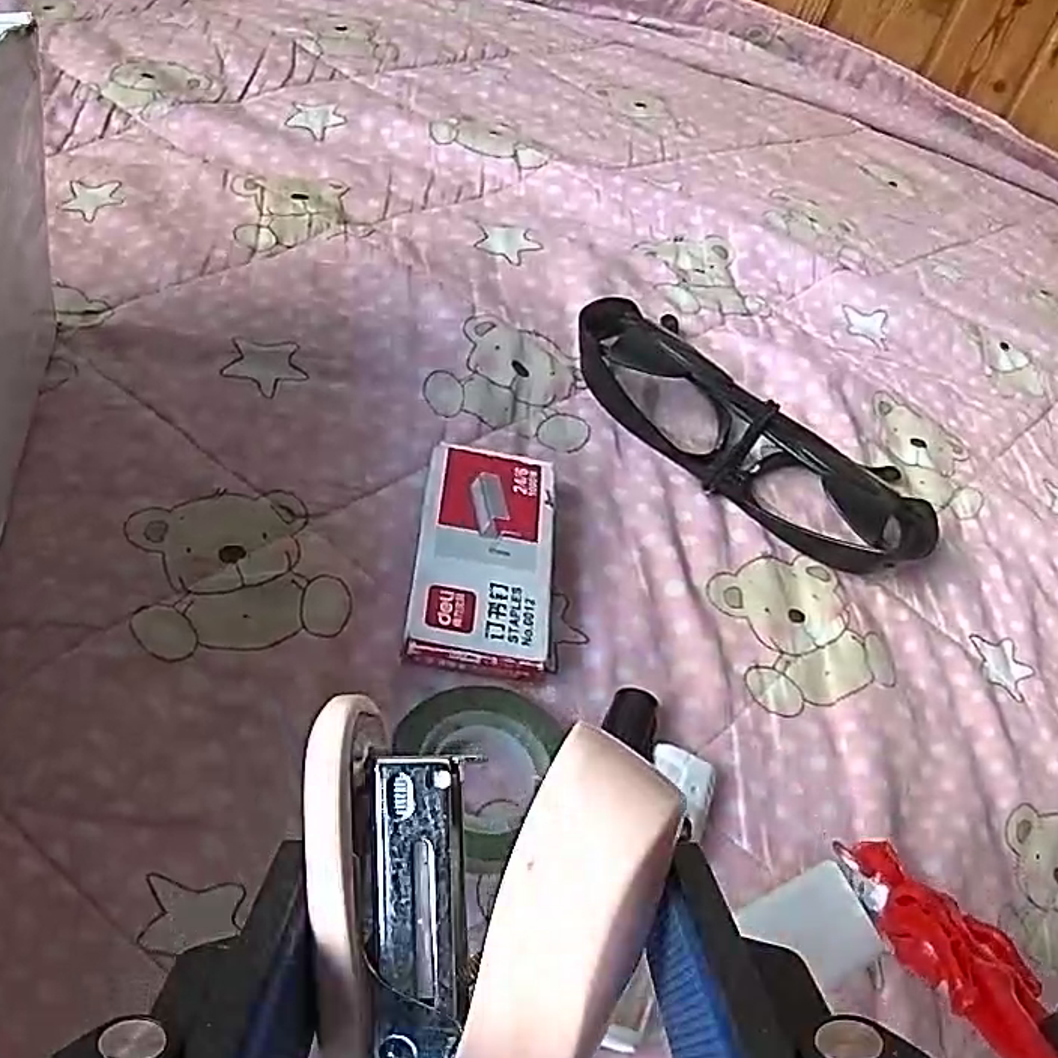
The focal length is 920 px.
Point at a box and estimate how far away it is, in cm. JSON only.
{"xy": [484, 567], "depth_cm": 25.3}
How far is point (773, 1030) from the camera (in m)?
0.081
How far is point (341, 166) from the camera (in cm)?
37.3
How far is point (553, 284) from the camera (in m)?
0.355
